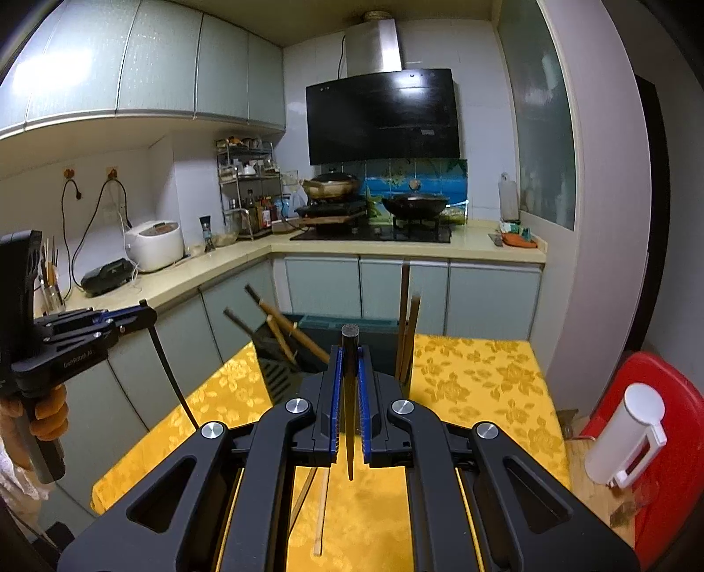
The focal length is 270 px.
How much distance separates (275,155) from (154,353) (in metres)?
1.465

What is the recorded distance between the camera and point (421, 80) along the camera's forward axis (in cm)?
106.4

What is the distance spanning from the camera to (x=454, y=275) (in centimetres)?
98.2

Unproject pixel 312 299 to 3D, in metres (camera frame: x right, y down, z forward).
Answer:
(-0.172, 0.050, 1.264)

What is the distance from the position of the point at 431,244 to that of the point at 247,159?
1.147m

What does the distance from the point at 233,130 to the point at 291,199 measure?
569 mm

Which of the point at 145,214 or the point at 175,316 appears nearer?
the point at 175,316

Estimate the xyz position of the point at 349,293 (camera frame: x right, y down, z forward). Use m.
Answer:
(-0.002, 0.020, 1.178)

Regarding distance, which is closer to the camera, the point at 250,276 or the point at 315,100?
the point at 250,276

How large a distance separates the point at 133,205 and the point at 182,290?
0.786 metres

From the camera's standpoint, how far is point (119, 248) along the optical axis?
0.996m

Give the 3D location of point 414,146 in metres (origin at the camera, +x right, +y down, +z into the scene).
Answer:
(0.335, -0.730, 1.232)

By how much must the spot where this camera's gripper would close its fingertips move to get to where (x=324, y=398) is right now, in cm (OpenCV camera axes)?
(-0.9, 0.0, -4.5)

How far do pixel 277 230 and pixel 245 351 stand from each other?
1.026 meters

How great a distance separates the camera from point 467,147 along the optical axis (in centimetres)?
123.7

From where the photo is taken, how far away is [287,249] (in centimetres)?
120.3

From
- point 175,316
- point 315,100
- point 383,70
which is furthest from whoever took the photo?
point 315,100

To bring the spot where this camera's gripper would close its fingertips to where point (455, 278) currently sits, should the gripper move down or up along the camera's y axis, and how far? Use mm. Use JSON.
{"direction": "up", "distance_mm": 76}

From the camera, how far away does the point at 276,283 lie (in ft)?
4.291

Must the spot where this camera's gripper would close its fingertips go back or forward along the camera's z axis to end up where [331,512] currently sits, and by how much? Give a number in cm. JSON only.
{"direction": "forward", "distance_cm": 11.1}

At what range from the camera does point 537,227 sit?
3.015ft

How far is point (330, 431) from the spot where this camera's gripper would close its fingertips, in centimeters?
6.0

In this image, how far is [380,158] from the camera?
4.321ft

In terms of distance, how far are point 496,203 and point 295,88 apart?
1.452 m

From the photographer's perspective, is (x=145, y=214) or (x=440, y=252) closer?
(x=440, y=252)

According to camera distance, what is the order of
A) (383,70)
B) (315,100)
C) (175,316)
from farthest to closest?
(315,100) > (383,70) > (175,316)

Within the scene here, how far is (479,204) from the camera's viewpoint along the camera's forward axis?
4.371 ft
